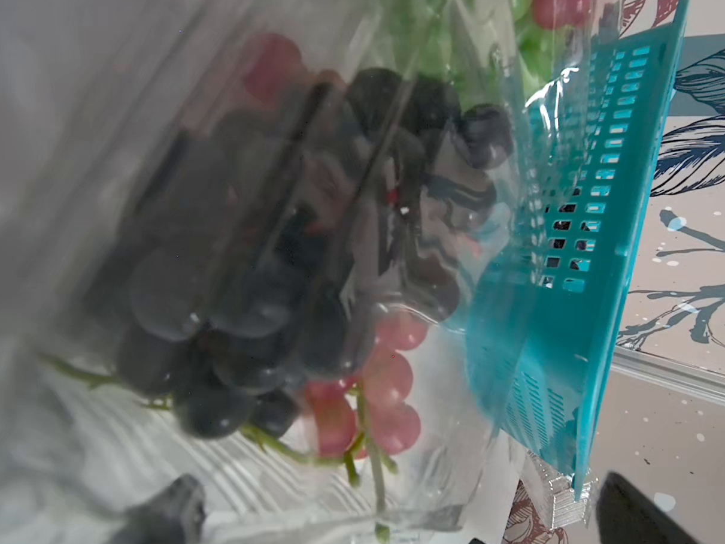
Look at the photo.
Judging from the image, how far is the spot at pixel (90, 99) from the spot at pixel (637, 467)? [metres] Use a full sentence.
The actual distance between the spot at pixel (90, 99) and the spot at pixel (637, 467) is close to 0.920m.

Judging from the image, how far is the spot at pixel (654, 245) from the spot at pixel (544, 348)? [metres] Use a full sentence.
The actual distance between the spot at pixel (654, 245) and the spot at pixel (544, 348) is close to 0.509m.

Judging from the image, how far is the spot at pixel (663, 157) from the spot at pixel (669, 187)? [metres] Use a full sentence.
The actual distance between the spot at pixel (663, 157) and the spot at pixel (669, 187) is close to 0.050m.

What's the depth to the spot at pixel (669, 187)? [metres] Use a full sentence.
The z-distance from the camera to the spot at pixel (669, 187) is 0.459m.

